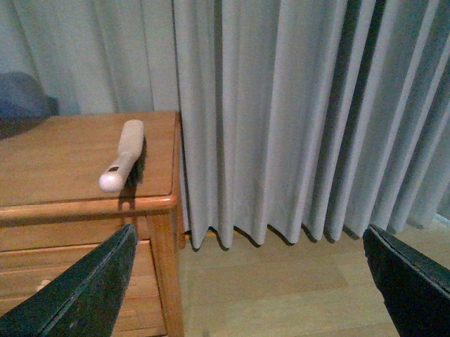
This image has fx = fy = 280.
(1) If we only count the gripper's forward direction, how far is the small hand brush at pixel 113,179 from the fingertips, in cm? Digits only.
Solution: 20.0
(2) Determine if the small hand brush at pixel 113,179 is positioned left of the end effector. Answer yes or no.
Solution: Yes.
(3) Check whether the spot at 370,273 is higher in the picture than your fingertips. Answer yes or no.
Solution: No.
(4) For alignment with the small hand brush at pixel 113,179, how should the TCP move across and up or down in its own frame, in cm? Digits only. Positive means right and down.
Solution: [-13.8, 10.1]
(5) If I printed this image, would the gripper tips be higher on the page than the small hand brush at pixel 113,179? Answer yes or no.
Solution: No.
